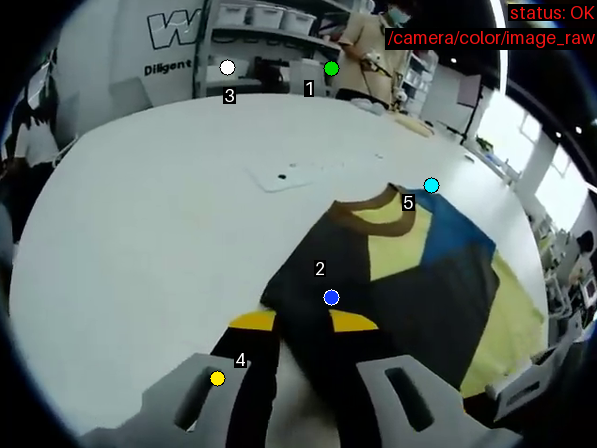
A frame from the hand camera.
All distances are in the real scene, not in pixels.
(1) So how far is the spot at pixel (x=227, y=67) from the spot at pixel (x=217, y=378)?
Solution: Roughly 193.3 cm in a straight line.
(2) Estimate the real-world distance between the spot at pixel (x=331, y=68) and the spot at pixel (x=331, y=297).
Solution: Close to 272.0 cm.
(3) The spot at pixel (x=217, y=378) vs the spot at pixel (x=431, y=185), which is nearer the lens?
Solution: Pretty sure it's the spot at pixel (x=217, y=378).
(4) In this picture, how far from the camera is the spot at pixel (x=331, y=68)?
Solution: I'd estimate 192.7 cm.
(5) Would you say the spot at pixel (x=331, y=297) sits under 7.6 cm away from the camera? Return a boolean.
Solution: False
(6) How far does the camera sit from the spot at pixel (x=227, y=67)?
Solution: Approximately 124.8 cm.
